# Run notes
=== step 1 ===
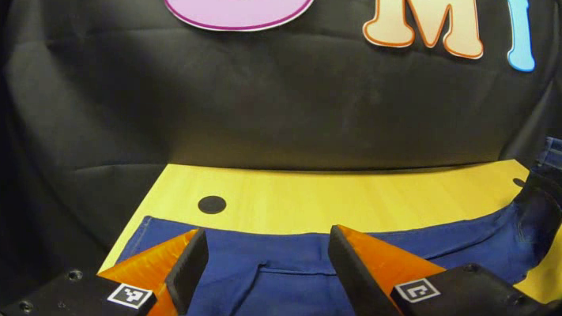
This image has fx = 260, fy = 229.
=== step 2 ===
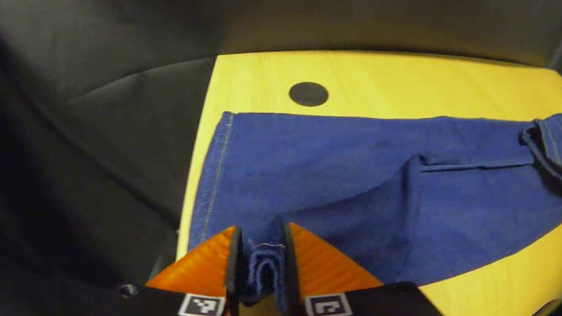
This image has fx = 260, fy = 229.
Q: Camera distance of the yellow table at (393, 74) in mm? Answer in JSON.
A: {"answer_mm": 379}
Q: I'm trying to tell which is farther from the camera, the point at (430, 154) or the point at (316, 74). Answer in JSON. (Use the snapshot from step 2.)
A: {"answer": "point at (316, 74)"}
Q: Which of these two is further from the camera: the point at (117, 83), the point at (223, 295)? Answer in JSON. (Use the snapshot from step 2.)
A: {"answer": "point at (117, 83)"}
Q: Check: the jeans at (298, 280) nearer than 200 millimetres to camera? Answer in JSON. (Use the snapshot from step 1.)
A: {"answer": false}
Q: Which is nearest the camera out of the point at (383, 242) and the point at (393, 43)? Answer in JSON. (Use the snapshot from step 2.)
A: {"answer": "point at (383, 242)"}
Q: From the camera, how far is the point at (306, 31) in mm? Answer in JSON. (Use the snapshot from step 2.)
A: {"answer_mm": 387}
